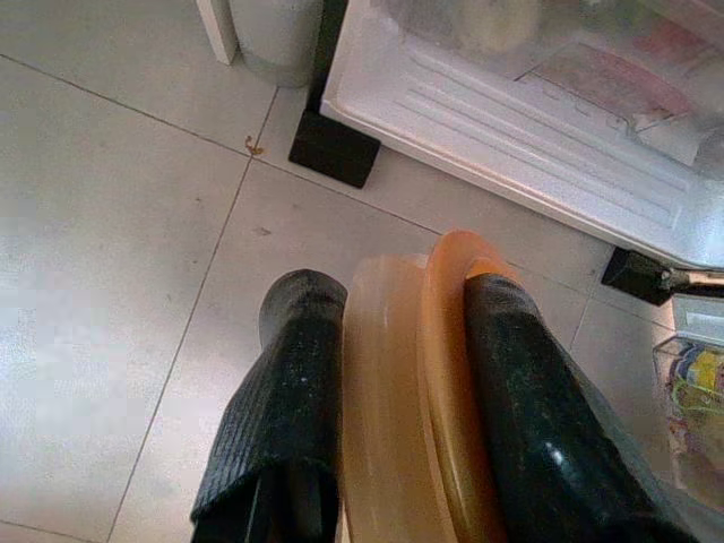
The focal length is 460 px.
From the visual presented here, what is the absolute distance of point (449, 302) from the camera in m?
0.080

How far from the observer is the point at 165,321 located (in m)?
0.631

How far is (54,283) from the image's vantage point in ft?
2.002

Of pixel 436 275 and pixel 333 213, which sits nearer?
pixel 436 275

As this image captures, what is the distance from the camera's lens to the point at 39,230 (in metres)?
0.608

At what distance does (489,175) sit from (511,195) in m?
0.057

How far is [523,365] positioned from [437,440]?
0.052 feet

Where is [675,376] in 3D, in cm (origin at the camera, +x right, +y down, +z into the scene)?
(50.1, 17.6, 74.3)

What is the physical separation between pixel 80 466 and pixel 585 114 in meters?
0.818

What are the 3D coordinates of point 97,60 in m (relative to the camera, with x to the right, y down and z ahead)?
(-0.352, -0.271, 0.600)

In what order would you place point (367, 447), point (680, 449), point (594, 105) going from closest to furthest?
point (367, 447)
point (594, 105)
point (680, 449)

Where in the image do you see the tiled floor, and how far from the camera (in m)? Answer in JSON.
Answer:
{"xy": [123, 282], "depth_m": 0.618}

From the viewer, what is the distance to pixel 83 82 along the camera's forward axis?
0.599 m

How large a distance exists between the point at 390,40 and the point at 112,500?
2.330 feet

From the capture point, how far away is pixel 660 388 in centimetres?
76.2

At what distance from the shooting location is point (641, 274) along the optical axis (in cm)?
73.8

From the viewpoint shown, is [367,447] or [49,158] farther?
[49,158]

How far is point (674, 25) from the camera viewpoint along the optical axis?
1.348ft

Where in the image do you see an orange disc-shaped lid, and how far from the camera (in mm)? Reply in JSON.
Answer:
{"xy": [436, 385], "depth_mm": 67}
